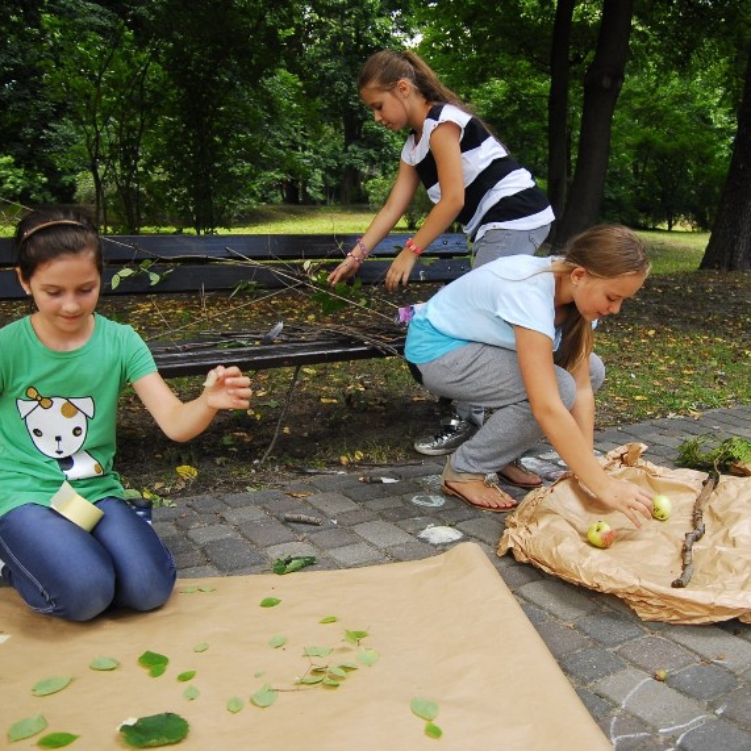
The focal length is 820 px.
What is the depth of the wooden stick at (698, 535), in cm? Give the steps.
Opposite edges: (712, 471), (679, 588)
Physical span ≈ 41.1 cm
Span in the image = √((712 - 679)² + (588 - 471)²) = 122 px
Depth = focal length · physical span / span in the image = 820 · 41.1 / 122 = 276.2 cm
